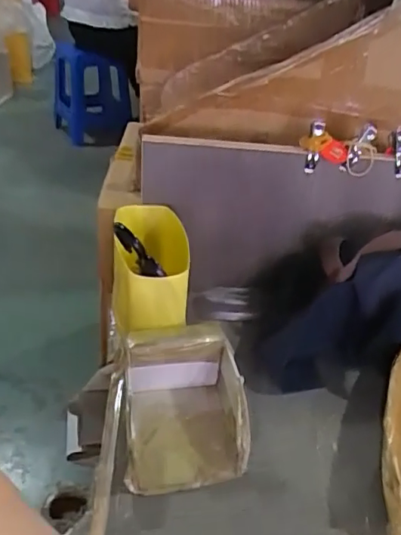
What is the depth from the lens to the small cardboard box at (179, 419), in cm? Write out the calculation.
Edges: (187, 325), (187, 489)
Real size across the line of sight ≈ 15.0 cm
Size in pixels = 489 - 325 = 164 px
Focal length ≈ 530 px
Depth = focal length · real size / size in pixels = 530 · 15.0 / 164 = 48.5 cm
